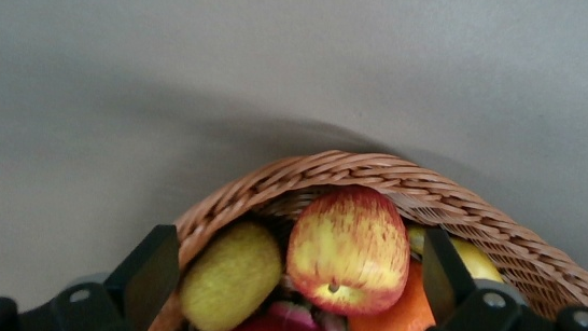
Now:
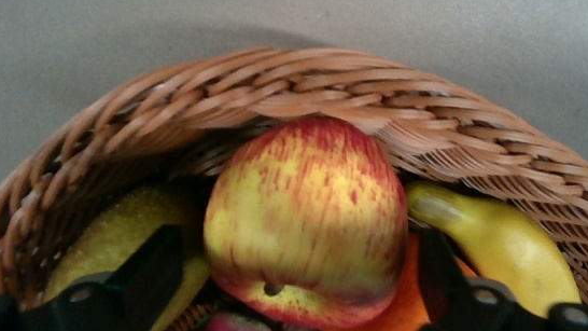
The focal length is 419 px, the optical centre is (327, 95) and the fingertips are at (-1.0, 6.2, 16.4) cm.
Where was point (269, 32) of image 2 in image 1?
[322, 124]
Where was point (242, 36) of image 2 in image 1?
[304, 126]
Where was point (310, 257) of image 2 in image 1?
[362, 270]
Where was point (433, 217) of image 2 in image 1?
[420, 248]
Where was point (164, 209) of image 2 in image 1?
[258, 237]
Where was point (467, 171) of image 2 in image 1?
[443, 220]
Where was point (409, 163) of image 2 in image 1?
[406, 212]
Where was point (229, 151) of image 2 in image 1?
[291, 200]
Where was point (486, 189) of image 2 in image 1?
[454, 231]
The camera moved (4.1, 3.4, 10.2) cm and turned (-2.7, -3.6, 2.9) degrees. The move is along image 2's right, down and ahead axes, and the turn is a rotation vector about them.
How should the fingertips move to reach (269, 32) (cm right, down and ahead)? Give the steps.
Same point in image 1: (322, 124)
Lens distortion: small
Without the rotation = (322, 124) rotated by (2.7, 3.6, -2.9) degrees = (349, 104)
Disparity in x = 349 − 269 = 80 px
Pixels from centre = 349 − 327 = 22 px
Depth = (focal length × move right − pixels from centre × move ahead) ÷ disparity = (419 × 4.1 − 22 × 10.2) ÷ 80 = (1717.9 − 224.4) ÷ 80 = 1493.5 ÷ 80 = 18.7 cm
Right of the camera = (x − centre x) × depth ÷ focal length = (269 − 327) × 18.7 ÷ 419 = -2.6 cm
Down from the camera = (y − centre y) × depth ÷ focal length = (32 − 95) × 18.7 ÷ 419 = -2.8 cm
Offset = (right, down, depth) − fingertips = (-2.6, -2.8, 18.7) − (-1.0, 6.2, 16.4) = (-1.6, -9.0, 2.3) cm
Would the fingertips close on that exact spot? no
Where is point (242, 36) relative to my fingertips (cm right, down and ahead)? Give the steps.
Same point in image 1: (304, 126)
Lens distortion: small
Without the rotation = (304, 126) rotated by (2.7, 3.6, -2.9) degrees = (331, 107)
Disparity in x = 331 − 242 = 89 px
Pixels from centre = 331 − 327 = 4 px
Depth = (focal length × move right − pixels from centre × move ahead) ÷ disparity = (419 × 4.1 − 4 × 10.2) ÷ 89 = (1717.9 − 40.8) ÷ 89 = 1677.1 ÷ 89 = 18.8 cm
Right of the camera = (x − centre x) × depth ÷ focal length = (242 − 327) × 18.8 ÷ 419 = -3.8 cm
Down from the camera = (y − centre y) × depth ÷ focal length = (36 − 95) × 18.8 ÷ 419 = -2.6 cm
Offset = (right, down, depth) − fingertips = (-3.8, -2.6, 18.8) − (-1.0, 6.2, 16.4) = (-2.8, -8.8, 2.4) cm
Would the fingertips close on that exact spot? no
